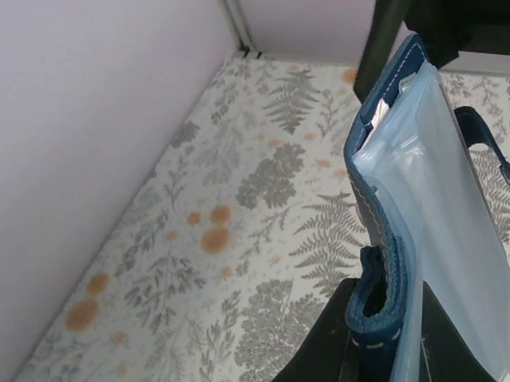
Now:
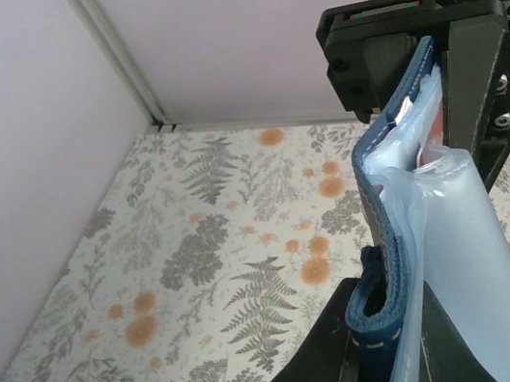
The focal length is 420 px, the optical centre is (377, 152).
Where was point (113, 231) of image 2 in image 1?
[197, 144]
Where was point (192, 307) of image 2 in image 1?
[264, 227]
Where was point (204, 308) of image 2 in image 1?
[275, 230]
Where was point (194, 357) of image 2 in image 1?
[262, 273]
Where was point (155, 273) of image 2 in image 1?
[231, 189]
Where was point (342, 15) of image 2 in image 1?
moved
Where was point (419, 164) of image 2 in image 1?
moved
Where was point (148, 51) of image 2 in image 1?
out of view
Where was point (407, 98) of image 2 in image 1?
moved
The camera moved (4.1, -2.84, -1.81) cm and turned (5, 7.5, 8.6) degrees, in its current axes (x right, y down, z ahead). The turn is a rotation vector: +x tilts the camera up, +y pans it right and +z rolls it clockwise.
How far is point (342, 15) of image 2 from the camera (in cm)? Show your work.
In image 1: it moved, so can't triangulate
Depth: about 17.3 cm
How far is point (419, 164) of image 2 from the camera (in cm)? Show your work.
In image 1: it moved, so can't triangulate
Depth: about 11.1 cm
